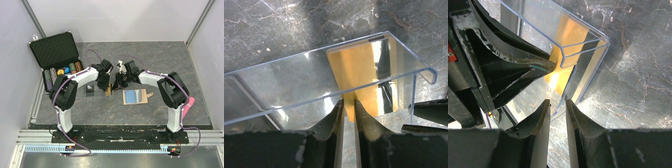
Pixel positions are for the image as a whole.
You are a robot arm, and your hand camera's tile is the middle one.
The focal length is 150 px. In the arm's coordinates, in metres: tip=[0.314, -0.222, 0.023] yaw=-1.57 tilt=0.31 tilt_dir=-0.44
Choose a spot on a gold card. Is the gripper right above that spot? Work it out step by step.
Gold card: at (358, 70)
Spot straight below the gripper: (347, 94)
Error right in the picture ~ 0.009 m
Error up in the picture ~ 0.034 m
Picture right, in the arm's axes = (cos(yaw), sin(yaw)) = (cos(-1.57), sin(-1.57)) = (0.001, -1.000)
Picture up, in the arm's axes = (-sin(yaw), cos(yaw)) = (1.000, 0.001)
Move = error right * picture right + error up * picture up = 0.009 * (0.001, -1.000) + 0.034 * (1.000, 0.001) = (0.034, -0.009) m
New position = tip + move = (0.314, -0.222) + (0.034, -0.009) = (0.348, -0.231) m
Length of the move = sqrt(0.034**2 + (-0.009)**2) = 0.035 m
Lined up (within 0.02 m)? 0.035 >= 0.02, so no
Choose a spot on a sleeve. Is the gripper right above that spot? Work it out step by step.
Sleeve: at (288, 77)
Spot straight below the gripper: (347, 94)
Error right in the picture ~ -0.055 m
Error up in the picture ~ 0.026 m
Picture right, in the arm's axes = (cos(yaw), sin(yaw)) = (cos(-1.57), sin(-1.57)) = (0.001, -1.000)
Picture up, in the arm's axes = (-sin(yaw), cos(yaw)) = (1.000, 0.001)
Move = error right * picture right + error up * picture up = -0.055 * (0.001, -1.000) + 0.026 * (1.000, 0.001) = (0.026, 0.055) m
New position = tip + move = (0.314, -0.222) + (0.026, 0.055) = (0.340, -0.167) m
Length of the move = sqrt(0.026**2 + 0.055**2) = 0.061 m
Lined up (within 0.02 m)? 0.061 >= 0.02, so no
